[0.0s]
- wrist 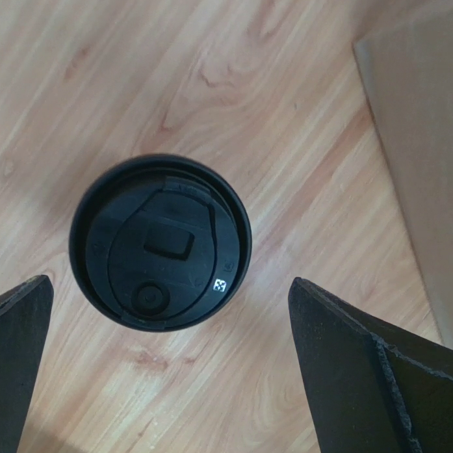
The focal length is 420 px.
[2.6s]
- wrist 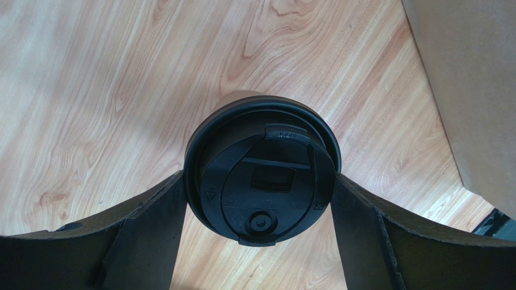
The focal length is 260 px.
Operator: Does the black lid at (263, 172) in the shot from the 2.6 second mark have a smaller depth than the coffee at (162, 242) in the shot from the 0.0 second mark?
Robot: Yes
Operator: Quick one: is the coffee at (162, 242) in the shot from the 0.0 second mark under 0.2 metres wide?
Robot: Yes
